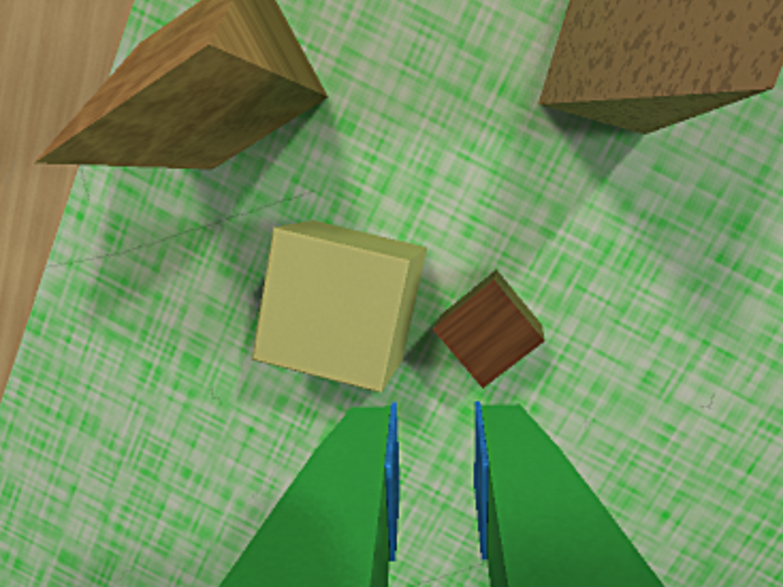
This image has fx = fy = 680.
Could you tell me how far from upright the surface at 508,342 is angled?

90 degrees

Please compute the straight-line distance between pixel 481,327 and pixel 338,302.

4 cm

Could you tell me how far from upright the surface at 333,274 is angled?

90 degrees

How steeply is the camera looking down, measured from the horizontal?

76 degrees

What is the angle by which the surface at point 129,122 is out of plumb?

0 degrees

